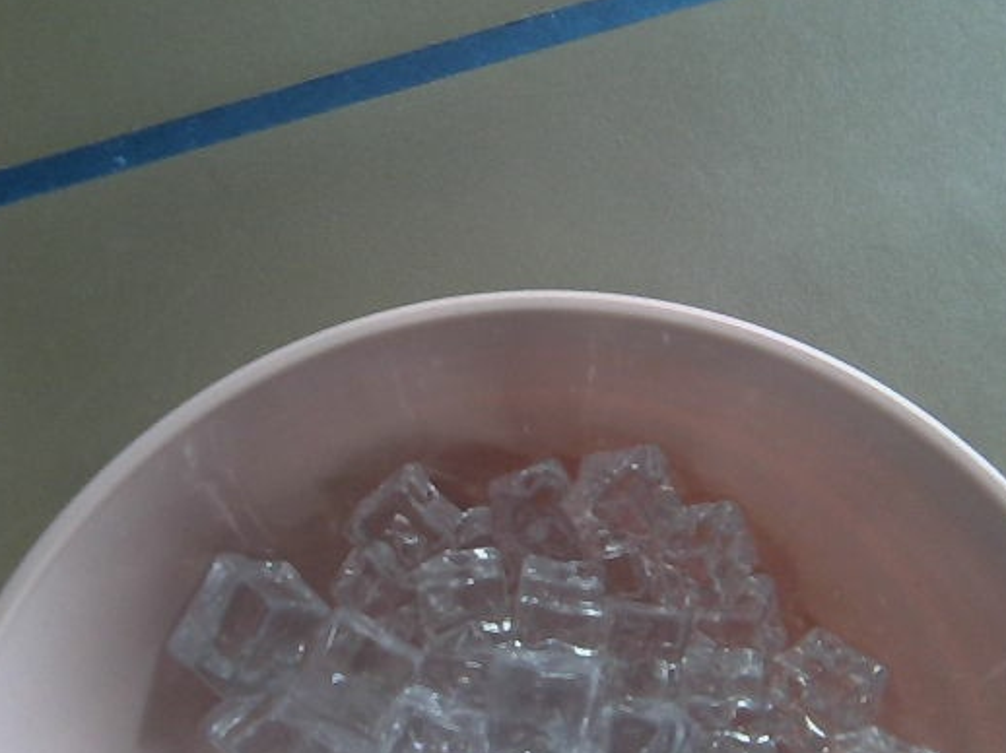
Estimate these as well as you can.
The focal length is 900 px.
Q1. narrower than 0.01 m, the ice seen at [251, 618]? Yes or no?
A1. No.

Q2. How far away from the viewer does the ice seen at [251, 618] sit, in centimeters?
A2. Approx. 20 cm.

